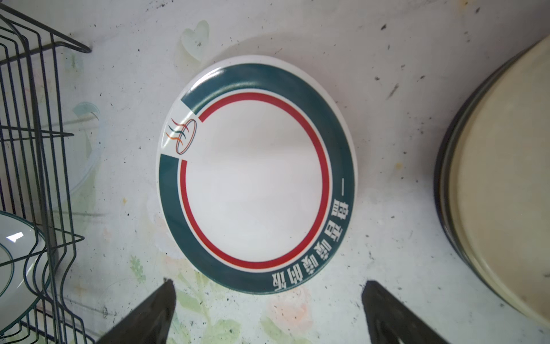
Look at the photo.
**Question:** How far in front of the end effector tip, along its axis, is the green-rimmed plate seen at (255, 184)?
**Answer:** 0.083 meters

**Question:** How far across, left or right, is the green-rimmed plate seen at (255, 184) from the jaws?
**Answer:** left 0.010 meters

